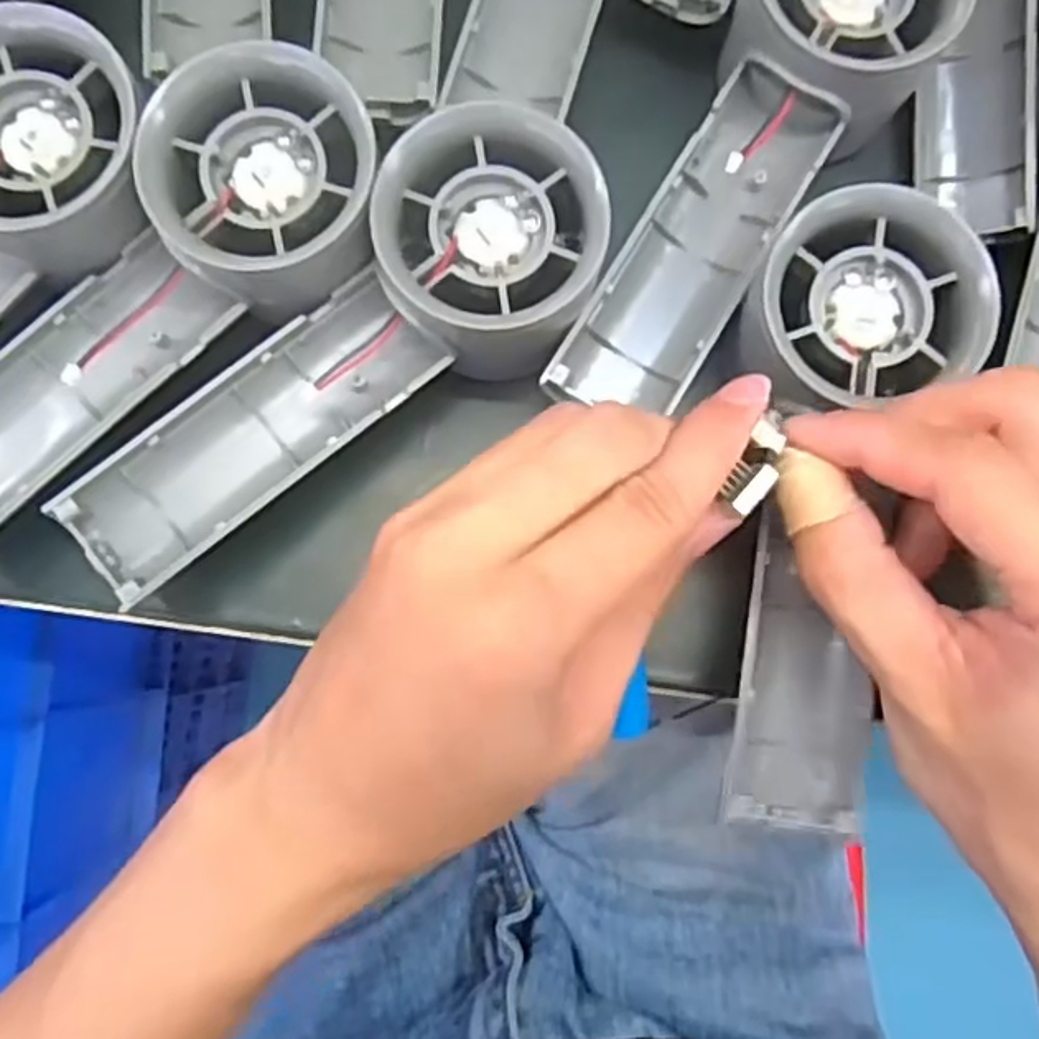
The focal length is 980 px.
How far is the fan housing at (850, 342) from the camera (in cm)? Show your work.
Edge pixels: (908, 185), (732, 821)
Physical span ≈ 16.8 cm
Apparent span = √((908 - 732)² + (821 - 185)²) = 660 px
Depth = focal length × physical span / apparent span = 980 × 16.8 / 660 = 24.9 cm
